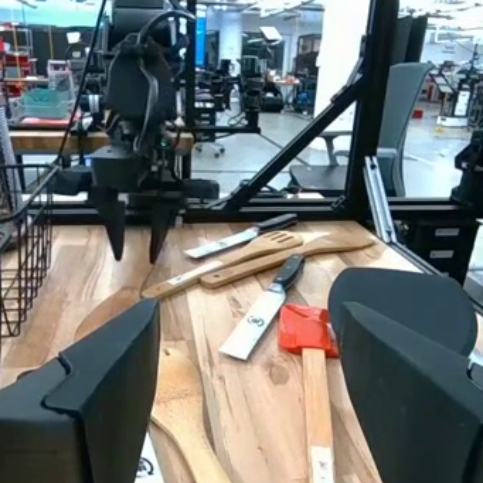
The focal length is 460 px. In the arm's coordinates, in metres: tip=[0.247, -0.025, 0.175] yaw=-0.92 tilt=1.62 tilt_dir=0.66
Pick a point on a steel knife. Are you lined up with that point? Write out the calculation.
Steel knife: pixel (247, 333)
Going straight down, the gripper lands: below the image
Error right in the image ≈ 0.025 m
Error up in the image ≈ 0.302 m
Image right, in the arm's axes = (cos(yaw), sin(yaw)) = (cos(-0.92), sin(-0.92)) = (0.606, -0.796)
Image up, in the arm's axes = (-sin(yaw), cos(yaw)) = (0.796, 0.606)
Move = error right × image right + error up × image up = 0.025 × (0.606, -0.796) + 0.302 × (0.796, 0.606) = (0.256, 0.163) m
Target = tip + move = (0.247, -0.025) + (0.256, 0.163) = (0.503, 0.138) m
Length of the move = √(0.256² + 0.163²) = 0.303 m
Lined up (within 0.02 m)? 0.303 ≥ 0.02, so no
